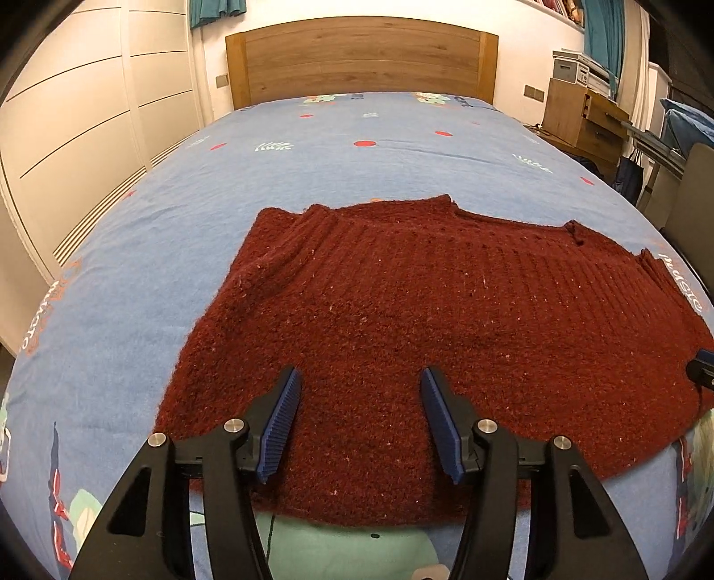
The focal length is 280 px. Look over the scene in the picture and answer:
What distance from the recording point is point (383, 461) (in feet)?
0.307

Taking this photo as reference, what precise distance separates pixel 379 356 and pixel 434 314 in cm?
3.9

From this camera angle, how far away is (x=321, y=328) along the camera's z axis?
13.6cm

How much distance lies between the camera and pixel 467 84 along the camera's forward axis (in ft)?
4.126

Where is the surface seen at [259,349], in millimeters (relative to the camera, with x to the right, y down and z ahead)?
(-49, 23, 128)

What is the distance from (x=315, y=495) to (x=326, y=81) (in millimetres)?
1844

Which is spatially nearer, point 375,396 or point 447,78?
point 375,396

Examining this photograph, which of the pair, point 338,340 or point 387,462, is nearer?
point 387,462

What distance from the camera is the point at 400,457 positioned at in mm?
94

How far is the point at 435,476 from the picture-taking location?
0.290 ft

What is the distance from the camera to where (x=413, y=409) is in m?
0.107

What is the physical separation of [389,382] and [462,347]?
41 mm

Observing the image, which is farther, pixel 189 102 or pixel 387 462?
pixel 189 102

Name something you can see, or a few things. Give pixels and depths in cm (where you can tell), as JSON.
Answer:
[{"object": "wooden cabinet", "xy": [580, 116]}, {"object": "wooden headboard", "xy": [362, 63]}, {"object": "dark red knitted sweater", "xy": [424, 321], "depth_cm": 13.9}, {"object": "blue printed bedsheet", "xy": [313, 161]}]

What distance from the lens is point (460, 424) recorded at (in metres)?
0.077

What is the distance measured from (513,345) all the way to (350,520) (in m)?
0.113

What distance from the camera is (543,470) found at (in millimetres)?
57

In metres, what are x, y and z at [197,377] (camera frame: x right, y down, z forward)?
(-0.077, 0.035, 0.112)
